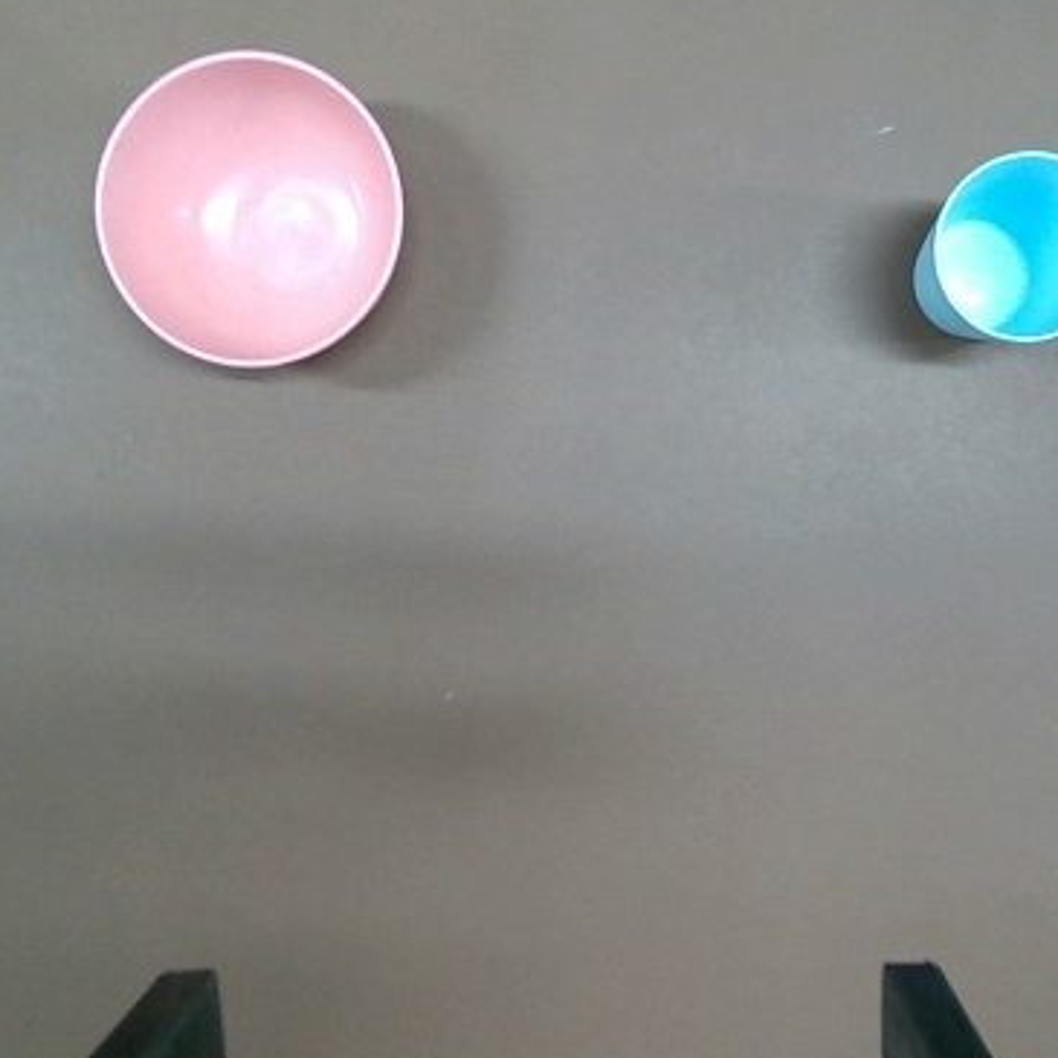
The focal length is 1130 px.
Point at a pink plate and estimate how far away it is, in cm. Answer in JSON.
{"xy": [247, 184], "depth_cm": 53.0}
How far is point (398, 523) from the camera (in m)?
0.556
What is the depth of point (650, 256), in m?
0.542
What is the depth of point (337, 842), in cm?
57.1
